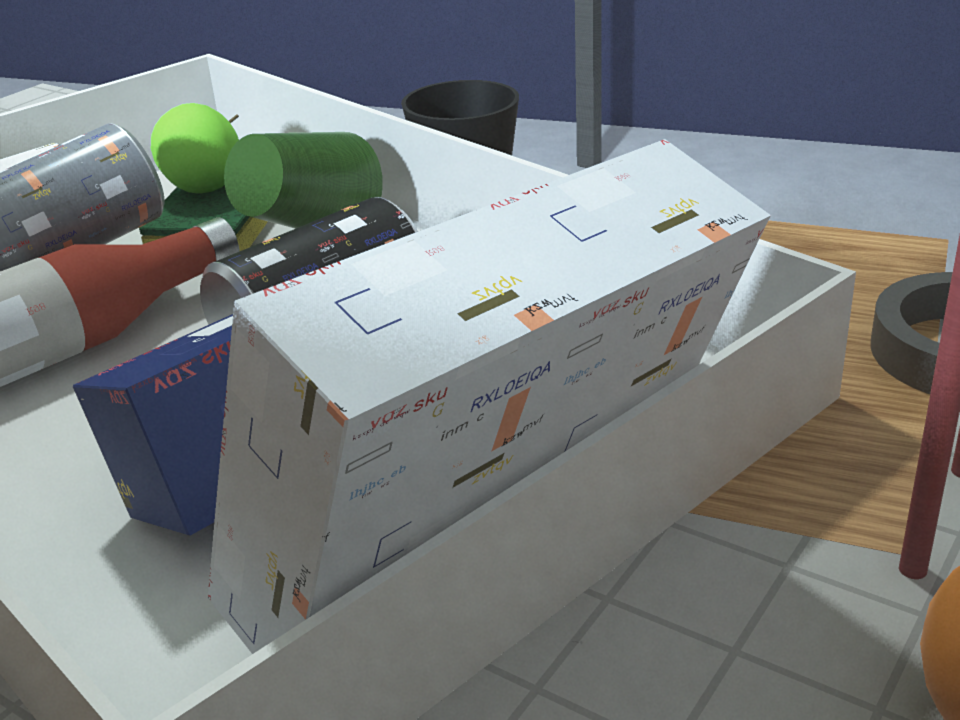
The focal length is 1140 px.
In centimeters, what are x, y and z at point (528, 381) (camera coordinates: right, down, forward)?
(1.7, 0.7, 38.8)

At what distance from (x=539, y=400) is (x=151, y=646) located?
0.20 meters

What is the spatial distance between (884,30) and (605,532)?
266.5cm

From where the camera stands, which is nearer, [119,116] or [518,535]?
[518,535]

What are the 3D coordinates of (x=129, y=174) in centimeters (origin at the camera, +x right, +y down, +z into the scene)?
(-21.5, -11.4, 69.6)

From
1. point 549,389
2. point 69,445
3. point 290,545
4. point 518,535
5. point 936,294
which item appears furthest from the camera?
point 936,294

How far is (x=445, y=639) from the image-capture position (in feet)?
1.41

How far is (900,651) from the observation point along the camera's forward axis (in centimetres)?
45.1

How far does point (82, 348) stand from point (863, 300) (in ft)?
1.53

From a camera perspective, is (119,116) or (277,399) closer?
(277,399)

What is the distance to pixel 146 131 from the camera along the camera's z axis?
92.5cm

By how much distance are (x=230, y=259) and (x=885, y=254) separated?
41.4cm

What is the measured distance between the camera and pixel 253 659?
0.36 meters

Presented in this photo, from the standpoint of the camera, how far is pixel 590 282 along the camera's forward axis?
1.278 ft

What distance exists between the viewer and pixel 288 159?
710 millimetres

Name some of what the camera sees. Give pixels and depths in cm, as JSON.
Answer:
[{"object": "bottle", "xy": [94, 293], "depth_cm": 65.2}, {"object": "box", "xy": [456, 371], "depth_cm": 34.6}]

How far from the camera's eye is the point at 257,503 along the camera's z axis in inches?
15.09

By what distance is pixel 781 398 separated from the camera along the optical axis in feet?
1.82
